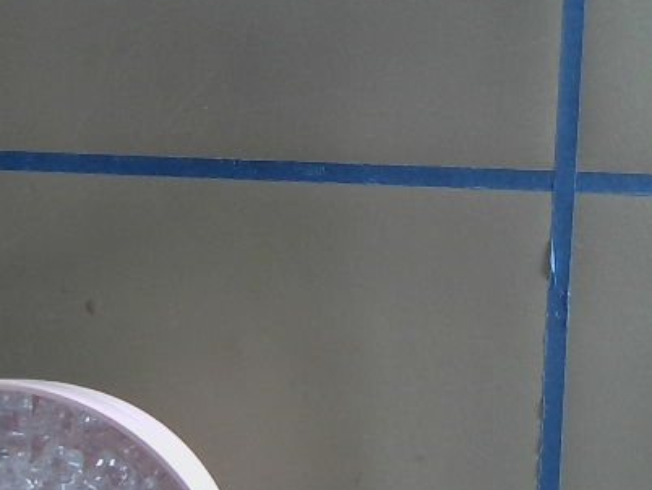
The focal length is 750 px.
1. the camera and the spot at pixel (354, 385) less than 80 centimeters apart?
Yes
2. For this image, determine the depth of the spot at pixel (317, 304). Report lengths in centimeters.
37.8 centimeters
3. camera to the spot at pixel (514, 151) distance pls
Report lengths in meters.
0.366 meters
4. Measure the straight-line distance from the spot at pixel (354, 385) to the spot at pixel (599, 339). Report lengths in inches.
4.8 inches
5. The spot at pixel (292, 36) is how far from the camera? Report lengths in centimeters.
37.5 centimeters
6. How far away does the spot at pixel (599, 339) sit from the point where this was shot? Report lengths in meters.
0.365 meters
